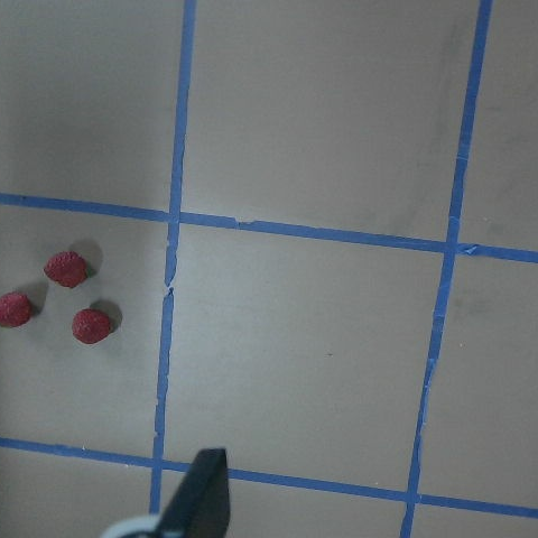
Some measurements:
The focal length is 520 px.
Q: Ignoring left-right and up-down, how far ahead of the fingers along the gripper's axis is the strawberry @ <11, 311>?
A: 29.0cm
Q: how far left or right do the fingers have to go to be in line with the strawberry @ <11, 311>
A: left 30.5cm
